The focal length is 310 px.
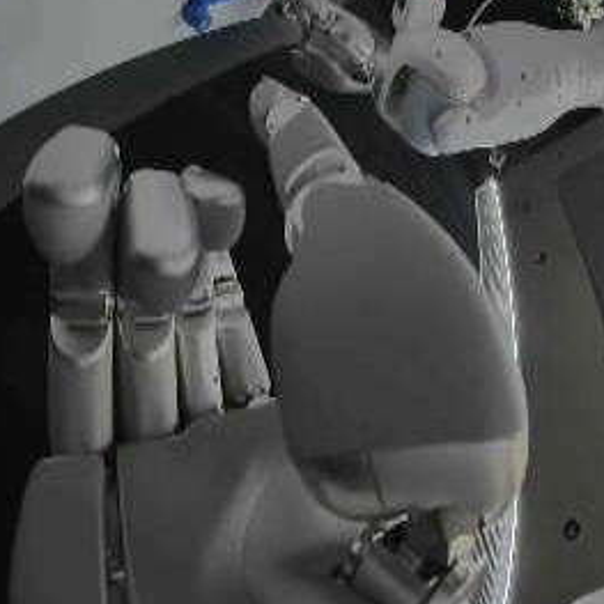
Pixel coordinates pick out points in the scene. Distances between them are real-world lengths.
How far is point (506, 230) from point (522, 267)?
33.6 cm

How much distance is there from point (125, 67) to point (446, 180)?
7.444ft

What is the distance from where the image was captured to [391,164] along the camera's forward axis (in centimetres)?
153.5

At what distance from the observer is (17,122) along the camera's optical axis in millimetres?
140

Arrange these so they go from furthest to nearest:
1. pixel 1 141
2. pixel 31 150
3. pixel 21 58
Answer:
pixel 31 150
pixel 1 141
pixel 21 58

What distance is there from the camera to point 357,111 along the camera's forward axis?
1388 millimetres

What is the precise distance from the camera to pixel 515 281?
5.998ft

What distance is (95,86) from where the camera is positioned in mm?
191

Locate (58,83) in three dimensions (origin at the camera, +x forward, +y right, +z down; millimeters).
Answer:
(137, -157, -106)

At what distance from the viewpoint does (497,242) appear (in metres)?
2.058

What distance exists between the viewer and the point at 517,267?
1854mm

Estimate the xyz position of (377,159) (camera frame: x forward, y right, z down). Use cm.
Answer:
(144.4, 38.6, -55.4)

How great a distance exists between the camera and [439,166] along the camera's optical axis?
1.983 metres

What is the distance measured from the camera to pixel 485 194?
2.308 m

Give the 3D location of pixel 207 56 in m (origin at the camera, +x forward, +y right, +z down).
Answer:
(0.321, -0.116, -0.244)

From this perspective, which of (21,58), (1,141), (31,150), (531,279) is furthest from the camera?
(531,279)

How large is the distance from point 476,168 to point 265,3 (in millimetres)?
2618

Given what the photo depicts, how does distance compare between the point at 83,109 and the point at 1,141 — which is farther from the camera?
the point at 83,109

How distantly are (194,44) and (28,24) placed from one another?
22.4 cm

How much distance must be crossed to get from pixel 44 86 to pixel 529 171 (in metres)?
2.920

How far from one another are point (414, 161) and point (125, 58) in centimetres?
182.3

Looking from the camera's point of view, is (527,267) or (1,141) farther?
(527,267)

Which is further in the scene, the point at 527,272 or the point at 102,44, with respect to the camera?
the point at 527,272
